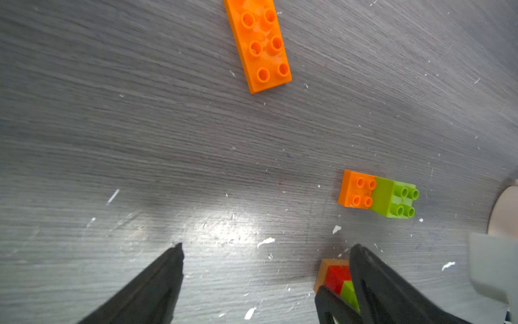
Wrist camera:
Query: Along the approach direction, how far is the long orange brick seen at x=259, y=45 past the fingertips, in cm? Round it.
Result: Around 7 centimetres to go.
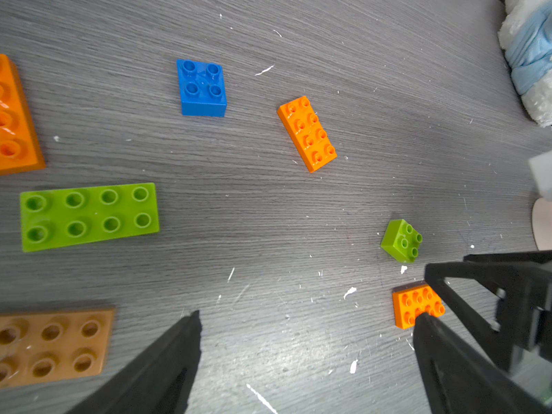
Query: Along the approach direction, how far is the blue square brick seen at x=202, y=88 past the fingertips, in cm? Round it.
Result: Around 13 centimetres to go.
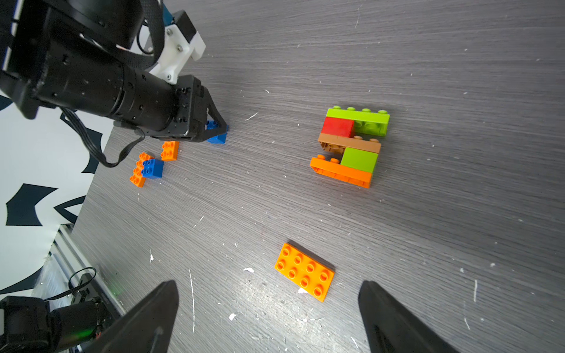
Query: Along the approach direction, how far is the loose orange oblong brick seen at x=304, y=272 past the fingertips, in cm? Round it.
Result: Around 10 centimetres to go.
